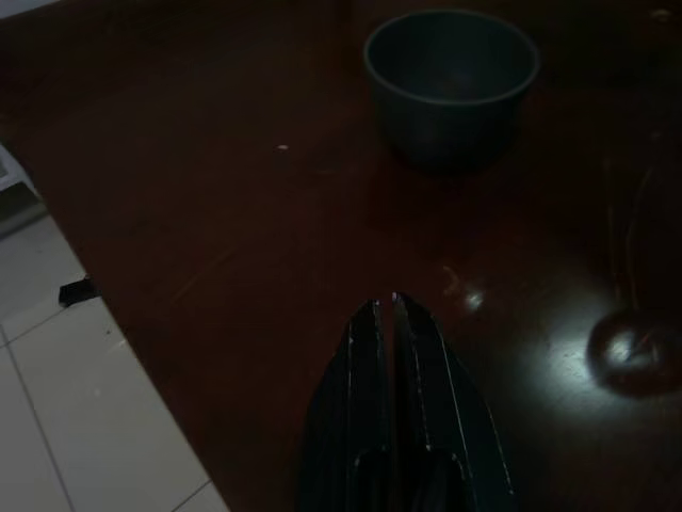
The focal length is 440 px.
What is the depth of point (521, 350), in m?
0.210
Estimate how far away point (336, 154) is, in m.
0.302
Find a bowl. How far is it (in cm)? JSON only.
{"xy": [450, 76], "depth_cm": 29.3}
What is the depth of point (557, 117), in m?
0.308
